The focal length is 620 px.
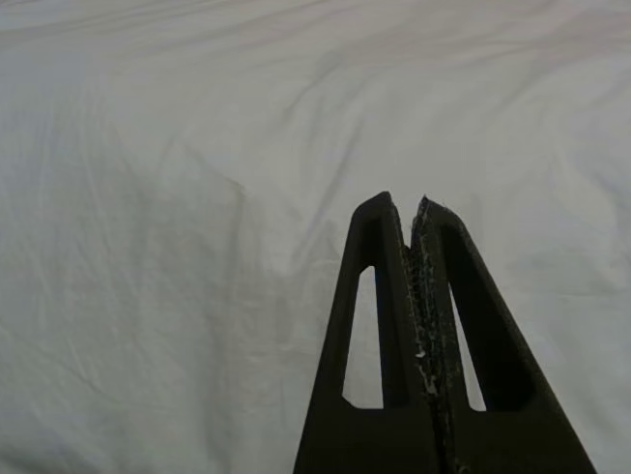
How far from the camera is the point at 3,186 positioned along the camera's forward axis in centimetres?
43.2

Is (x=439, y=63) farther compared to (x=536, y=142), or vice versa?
(x=439, y=63)

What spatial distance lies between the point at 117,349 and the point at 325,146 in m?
0.188

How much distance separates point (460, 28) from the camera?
55.0 cm

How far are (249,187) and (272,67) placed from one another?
0.424 ft

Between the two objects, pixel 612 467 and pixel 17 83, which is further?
pixel 17 83

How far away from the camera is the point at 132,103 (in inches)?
17.56

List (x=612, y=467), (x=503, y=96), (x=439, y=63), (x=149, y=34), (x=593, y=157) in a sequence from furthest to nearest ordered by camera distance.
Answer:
1. (x=149, y=34)
2. (x=439, y=63)
3. (x=503, y=96)
4. (x=593, y=157)
5. (x=612, y=467)

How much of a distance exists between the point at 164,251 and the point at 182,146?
0.070 metres

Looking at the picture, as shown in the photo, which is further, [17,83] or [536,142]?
[17,83]

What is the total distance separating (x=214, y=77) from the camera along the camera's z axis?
1.540 feet

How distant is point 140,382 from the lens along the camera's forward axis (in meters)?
0.409

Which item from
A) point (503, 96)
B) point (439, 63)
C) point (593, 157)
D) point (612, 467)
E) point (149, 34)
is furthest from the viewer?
point (149, 34)

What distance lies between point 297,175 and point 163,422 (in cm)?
18.1

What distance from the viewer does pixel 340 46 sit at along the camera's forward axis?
0.516 meters

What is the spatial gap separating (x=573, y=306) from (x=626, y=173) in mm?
96

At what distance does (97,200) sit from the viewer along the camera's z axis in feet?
1.373

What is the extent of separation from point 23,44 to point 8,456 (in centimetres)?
31.6

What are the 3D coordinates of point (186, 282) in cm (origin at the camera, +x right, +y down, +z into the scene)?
(-8.1, 2.9, 40.4)

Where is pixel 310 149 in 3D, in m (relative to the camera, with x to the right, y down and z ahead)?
(-0.003, -0.058, 0.416)

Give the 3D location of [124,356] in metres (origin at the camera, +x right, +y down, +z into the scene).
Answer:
(-0.122, 0.077, 0.409)

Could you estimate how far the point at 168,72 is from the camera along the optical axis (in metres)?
0.472

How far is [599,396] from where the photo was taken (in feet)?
1.175
